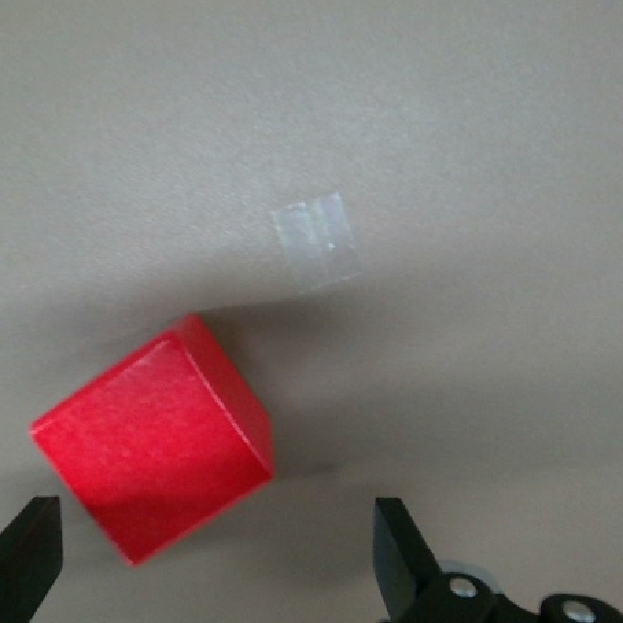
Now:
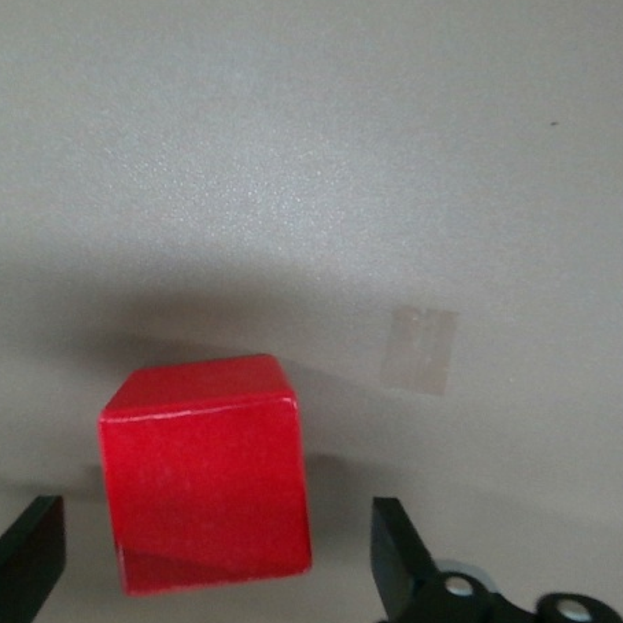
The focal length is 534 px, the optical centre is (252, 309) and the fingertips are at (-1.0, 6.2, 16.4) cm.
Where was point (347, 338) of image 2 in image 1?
[247, 264]
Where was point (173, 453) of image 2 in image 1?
[100, 430]
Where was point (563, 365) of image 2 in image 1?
[461, 186]
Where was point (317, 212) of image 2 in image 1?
[161, 171]
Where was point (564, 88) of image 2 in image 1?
out of view
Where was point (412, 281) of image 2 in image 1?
[278, 185]
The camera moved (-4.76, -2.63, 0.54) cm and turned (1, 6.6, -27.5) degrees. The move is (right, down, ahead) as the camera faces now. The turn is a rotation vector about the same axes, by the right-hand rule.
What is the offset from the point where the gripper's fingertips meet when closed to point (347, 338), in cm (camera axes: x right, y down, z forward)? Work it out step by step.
Match in image 1: (247, 264)
Lens distortion: small
Corrected for the turn = (247, 264) rotated by (-1, -6.6, 27.5) degrees = (207, 261)
Disparity in x = 207 - 347 = -140 px
Pixels from centre = 207 - 252 = -45 px
Depth = (focal length · move right - pixels from centre · move ahead) / disparity = (534 · (-4.76) - (-45) · 0.54) / (-140) = (-2541.84 - (-24.3)) / (-140) = -2517.54 / (-140) = 18.0 cm
Right of the camera = (x - centre x) · depth / focal length = (347 - 252) · 18.0 / 534 = 3.2 cm
Down from the camera = (y - centre y) · depth / focal length = (338 - 309) · 18.0 / 534 = 1.0 cm
Offset = (right, down, depth) - fingertips = (3.2, 1.0, 18.0) - (-1.0, 6.2, 16.4) = (4.2, -5.2, 1.6) cm
Is that point where the fingertips would close? no
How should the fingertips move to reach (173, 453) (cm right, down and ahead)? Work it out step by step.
Match in image 1: (100, 430)
Lens distortion: small
Corrected for the turn = (100, 430) rotated by (-1, -6.6, 27.5) degrees = (-11, 342)
Disparity in x = -11 - 173 = -184 px
Pixels from centre = -11 - 252 = -263 px
Depth = (focal length · move right - pixels from centre · move ahead) / disparity = (534 · (-4.76) - (-263) · 0.54) / (-184) = (-2541.84 - (-142.02)) / (-184) = -2399.82 / (-184) = 13.0 cm
Right of the camera = (x - centre x) · depth / focal length = (173 - 252) · 13.0 / 534 = -1.9 cm
Down from the camera = (y - centre y) · depth / focal length = (453 - 309) · 13.0 / 534 = 3.5 cm
Offset = (right, down, depth) - fingertips = (-1.9, 3.5, 13.0) - (-1.0, 6.2, 16.4) = (-0.9, -2.7, -3.4) cm
Is that point where the fingertips would close? no
